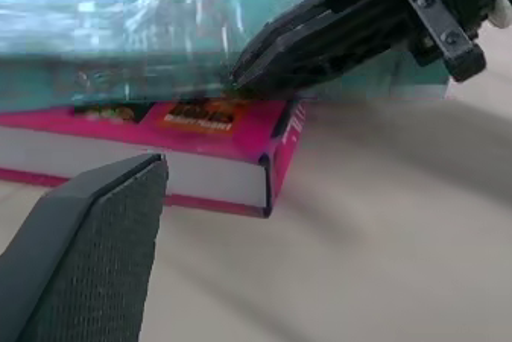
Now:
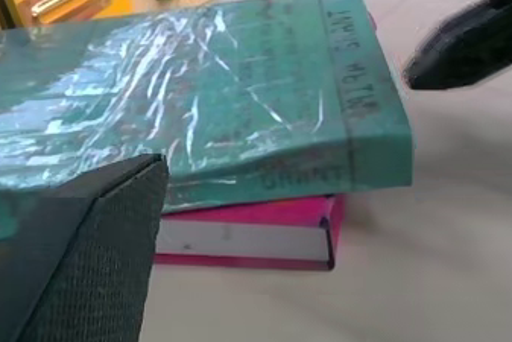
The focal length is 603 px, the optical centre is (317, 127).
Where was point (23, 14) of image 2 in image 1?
out of view
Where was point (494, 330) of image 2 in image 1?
[438, 293]
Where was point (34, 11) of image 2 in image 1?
out of view
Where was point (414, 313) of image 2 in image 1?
[349, 266]
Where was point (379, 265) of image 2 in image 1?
[318, 213]
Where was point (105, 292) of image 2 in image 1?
on the gripper
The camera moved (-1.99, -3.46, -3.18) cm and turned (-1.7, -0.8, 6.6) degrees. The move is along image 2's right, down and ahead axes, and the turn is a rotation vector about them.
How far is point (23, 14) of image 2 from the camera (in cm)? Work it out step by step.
Same point in image 1: out of view, so can't triangulate
Depth ≈ 36.2 cm
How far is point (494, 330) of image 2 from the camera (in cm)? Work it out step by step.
Same point in image 1: (438, 293)
Lens distortion: small
Corrected for the turn = (438, 293) rotated by (1.7, 0.8, -6.6) degrees = (463, 259)
Disparity in y = 259 - 330 = -71 px
Pixels from centre = 259 - 127 = 132 px
Depth = (focal length × move down - pixels from centre × move ahead) / disparity = (603 × (-3.46) - 132 × (-3.18)) / (-71) = (-2086.38 - (-419.76)) / (-71) = -1666.62 / (-71) = 23.5 cm
